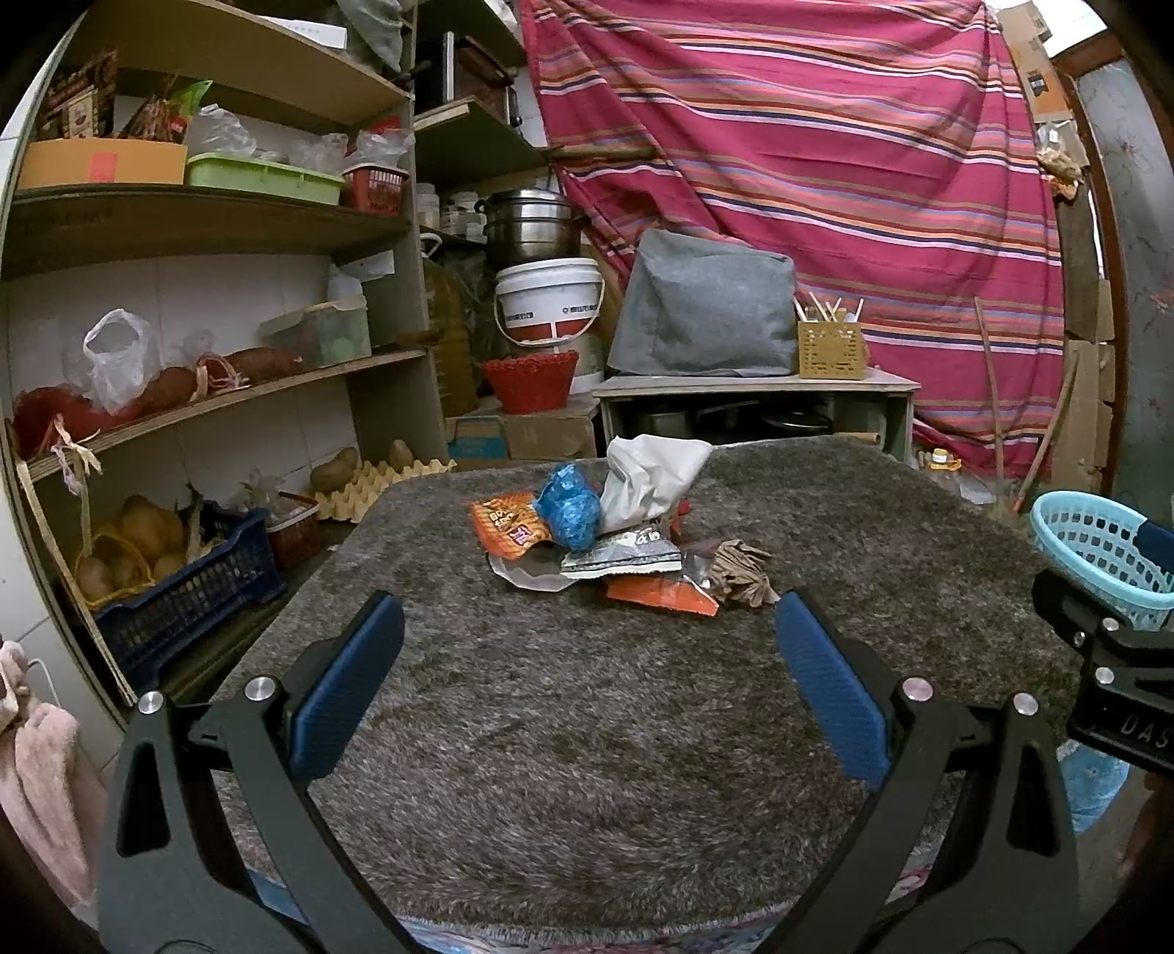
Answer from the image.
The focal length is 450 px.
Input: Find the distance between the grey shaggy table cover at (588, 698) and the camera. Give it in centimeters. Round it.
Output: about 25 cm
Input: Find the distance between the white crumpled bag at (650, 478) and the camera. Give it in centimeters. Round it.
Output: about 34 cm
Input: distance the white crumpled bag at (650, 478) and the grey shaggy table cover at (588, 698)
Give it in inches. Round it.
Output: about 7 in
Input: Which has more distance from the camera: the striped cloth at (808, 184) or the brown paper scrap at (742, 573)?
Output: the striped cloth
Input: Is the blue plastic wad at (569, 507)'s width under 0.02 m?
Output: nope
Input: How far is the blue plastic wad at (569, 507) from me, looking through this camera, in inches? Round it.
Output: about 13 in
